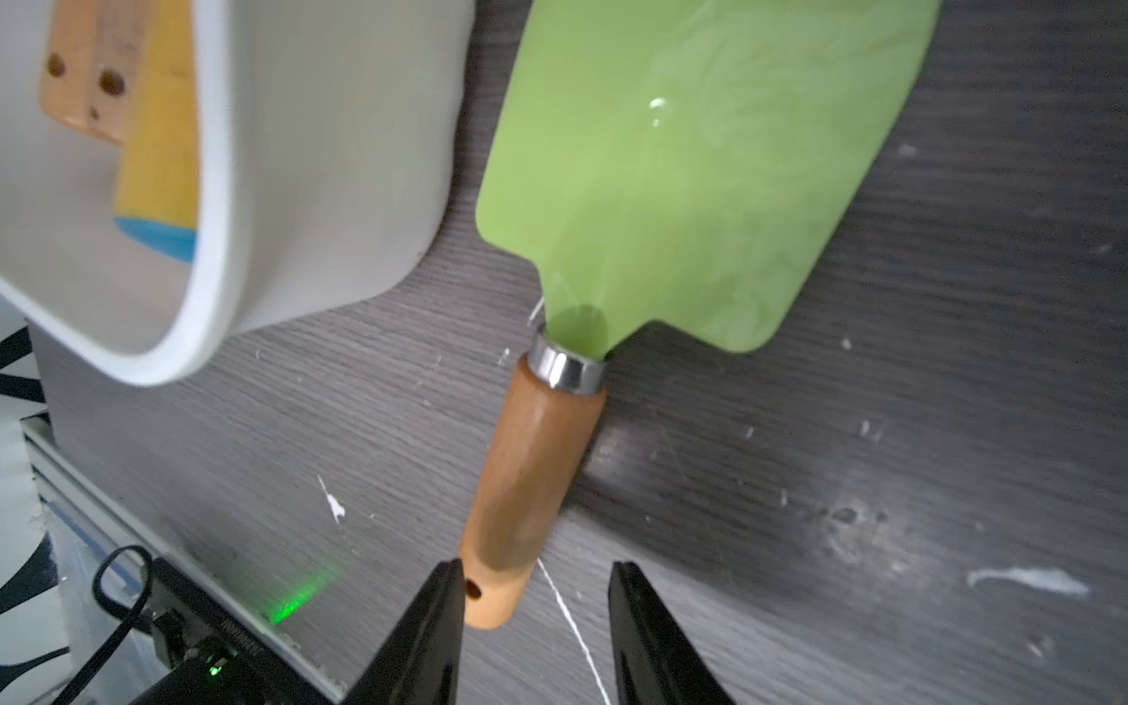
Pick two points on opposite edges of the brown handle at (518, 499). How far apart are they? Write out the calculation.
True size ≈ 2.1 cm
Opposite edges: (479, 483), (556, 514)
Apparent size = √((556 − 479)² + (514 − 483)²) = 83 px
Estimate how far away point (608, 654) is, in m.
0.12
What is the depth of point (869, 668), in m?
0.09
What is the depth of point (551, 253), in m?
0.09
